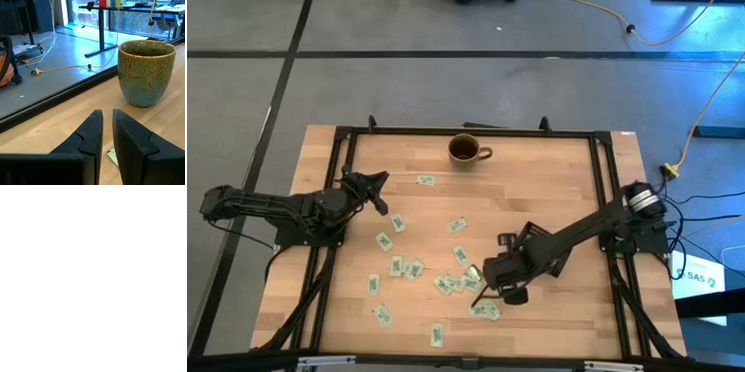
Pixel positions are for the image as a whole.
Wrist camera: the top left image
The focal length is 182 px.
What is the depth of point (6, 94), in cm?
223.4
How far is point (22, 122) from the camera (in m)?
0.34
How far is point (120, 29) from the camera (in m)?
4.08
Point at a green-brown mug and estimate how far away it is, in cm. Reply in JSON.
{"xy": [146, 73], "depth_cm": 30.3}
